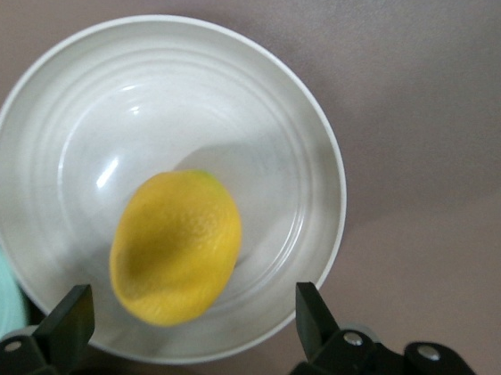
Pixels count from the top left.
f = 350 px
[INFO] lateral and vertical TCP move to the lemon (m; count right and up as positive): (-0.008, 0.023)
